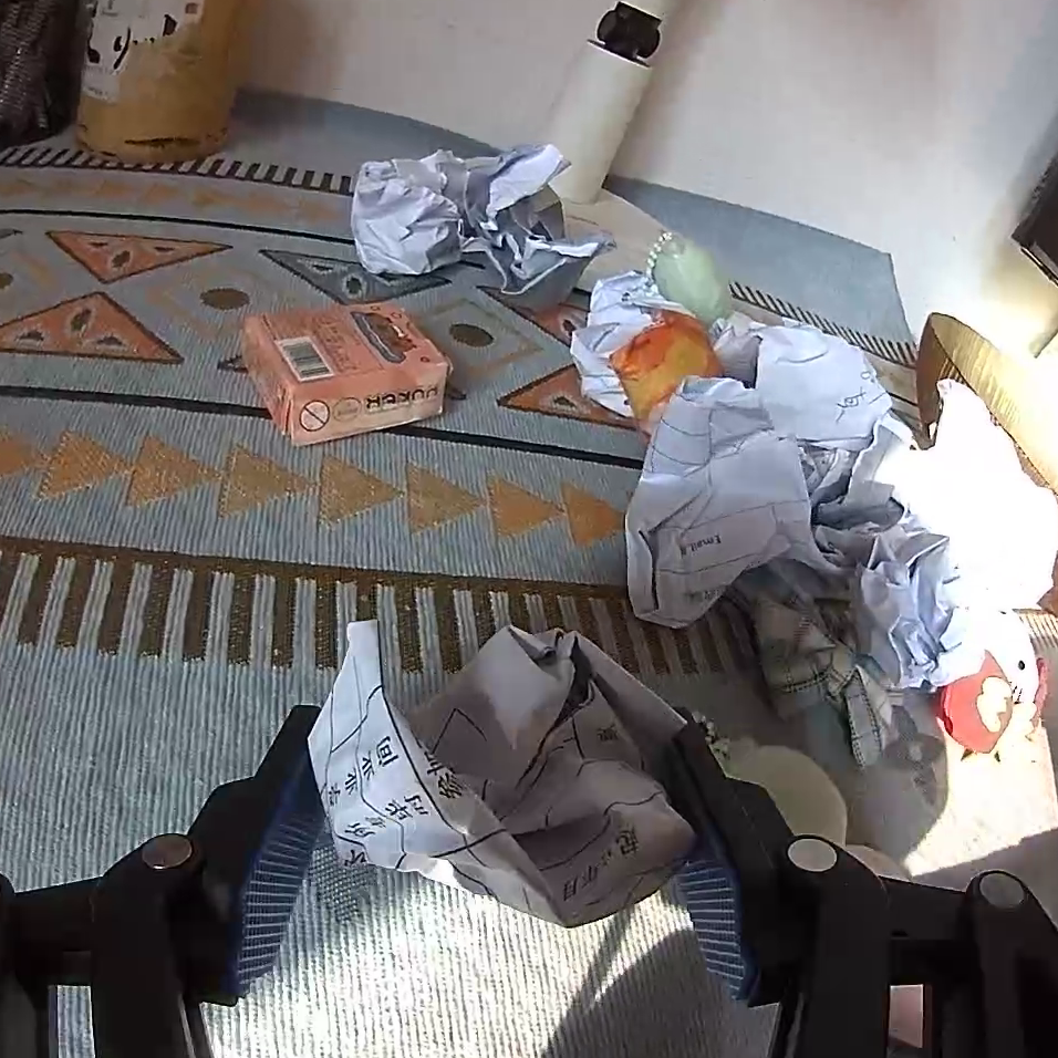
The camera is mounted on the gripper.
Of the crumpled paper ball and the paper wad, the one with the larger depth is the crumpled paper ball.
The span of the small box from edge to edge is 61 mm.
The tilted basket appears at a camera distance of 201 mm.
In this photo, of the small box and the leaning tube, the one closer to the camera is the small box.
